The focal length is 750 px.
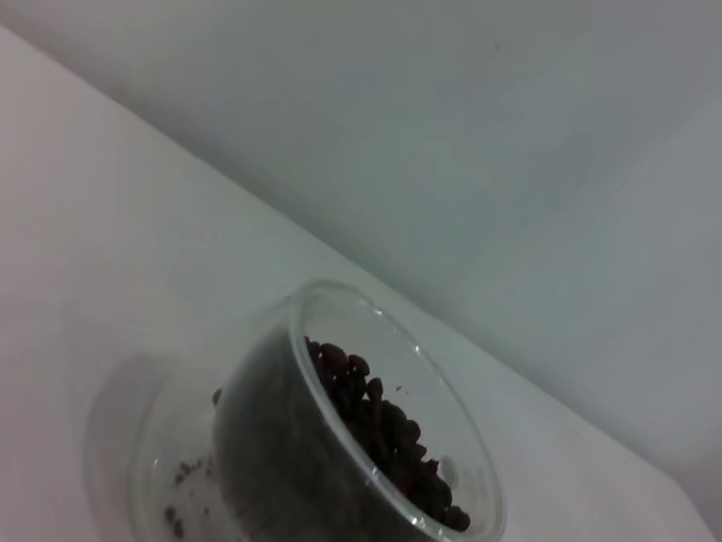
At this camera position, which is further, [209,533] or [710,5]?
[710,5]

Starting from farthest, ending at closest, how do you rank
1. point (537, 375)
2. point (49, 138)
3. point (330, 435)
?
point (537, 375) → point (49, 138) → point (330, 435)

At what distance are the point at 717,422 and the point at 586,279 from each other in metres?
0.322

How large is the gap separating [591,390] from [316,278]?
1.235 ft

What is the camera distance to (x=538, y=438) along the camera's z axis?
574 millimetres

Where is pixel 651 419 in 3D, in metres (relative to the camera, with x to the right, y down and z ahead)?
(0.290, 0.149, 0.763)

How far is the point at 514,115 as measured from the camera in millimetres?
462

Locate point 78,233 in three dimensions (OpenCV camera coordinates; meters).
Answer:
(-0.107, -0.014, 0.284)

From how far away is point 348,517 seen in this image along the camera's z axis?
18.4 cm

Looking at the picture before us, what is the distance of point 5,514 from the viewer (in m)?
0.184

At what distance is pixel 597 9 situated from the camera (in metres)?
0.424

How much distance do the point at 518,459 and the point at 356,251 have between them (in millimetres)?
178

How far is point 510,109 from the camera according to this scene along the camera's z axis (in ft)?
1.504

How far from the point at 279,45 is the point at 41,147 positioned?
14.4cm

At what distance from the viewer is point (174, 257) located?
12.92 inches

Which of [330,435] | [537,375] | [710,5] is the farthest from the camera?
[537,375]

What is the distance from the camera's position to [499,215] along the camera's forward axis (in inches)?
20.42

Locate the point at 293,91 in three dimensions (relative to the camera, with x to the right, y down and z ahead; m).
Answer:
(-0.038, -0.099, 0.418)

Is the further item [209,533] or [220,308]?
[220,308]

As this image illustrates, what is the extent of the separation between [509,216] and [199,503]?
1.123 feet

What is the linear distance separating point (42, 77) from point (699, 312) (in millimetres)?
545

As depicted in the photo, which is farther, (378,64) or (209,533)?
(378,64)

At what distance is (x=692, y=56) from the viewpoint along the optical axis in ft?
1.507
